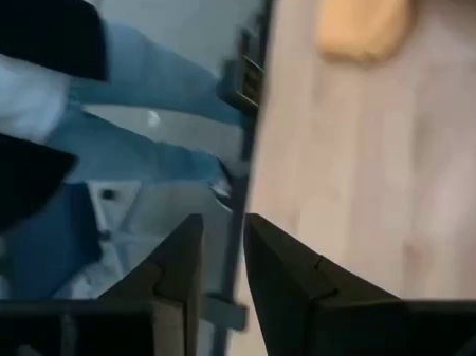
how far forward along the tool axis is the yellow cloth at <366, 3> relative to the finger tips 24.2 cm.
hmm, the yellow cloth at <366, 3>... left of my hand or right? Right.
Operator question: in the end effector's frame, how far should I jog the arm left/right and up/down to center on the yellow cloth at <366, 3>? 14.2 cm right / 8.7 cm up.
